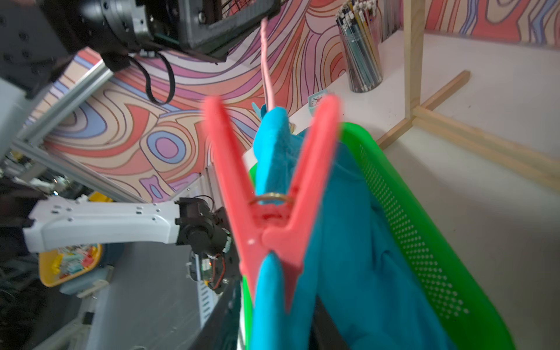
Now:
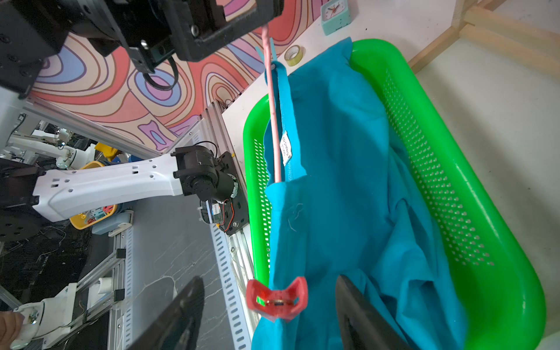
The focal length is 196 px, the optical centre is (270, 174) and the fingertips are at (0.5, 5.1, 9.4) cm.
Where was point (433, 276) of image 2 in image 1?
[424, 330]
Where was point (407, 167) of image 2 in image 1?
[385, 225]
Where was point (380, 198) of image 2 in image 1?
[366, 251]
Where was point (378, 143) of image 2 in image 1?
[360, 201]
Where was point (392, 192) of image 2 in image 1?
[375, 244]
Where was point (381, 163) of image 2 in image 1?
[364, 218]
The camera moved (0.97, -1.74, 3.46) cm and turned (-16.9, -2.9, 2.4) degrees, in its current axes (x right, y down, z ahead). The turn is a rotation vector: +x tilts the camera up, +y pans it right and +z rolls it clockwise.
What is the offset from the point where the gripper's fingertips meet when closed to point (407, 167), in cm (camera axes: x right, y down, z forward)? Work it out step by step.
Match in image 1: (385, 225)
Lens distortion: small, but non-square pixels can throw off triangulation
Estimated depth ≈ 27.6 cm
Right of the camera = (x - centre x) * depth / focal length = (407 - 270) * 27.6 / 196 = 19.3 cm
Down from the camera = (y - centre y) * depth / focal length = (167 - 174) * 27.6 / 196 = -1.0 cm
Offset = (right, down, depth) - fingertips = (19.3, -1.0, 27.6) - (0.5, 5.1, 9.4) = (18.8, -6.1, 18.2) cm
Between the fingers? no
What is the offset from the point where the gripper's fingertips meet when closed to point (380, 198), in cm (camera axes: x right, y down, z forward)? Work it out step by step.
Match in image 1: (366, 251)
Lens distortion: small, but non-square pixels can throw off triangulation
Estimated depth ≈ 24.9 cm
Right of the camera ≈ 14.0 cm
Down from the camera ≈ 2.8 cm
Offset = (right, down, depth) - fingertips = (14.0, 2.8, 24.9) - (0.5, 5.1, 9.4) = (13.5, -2.3, 15.5) cm
Between the fingers? no
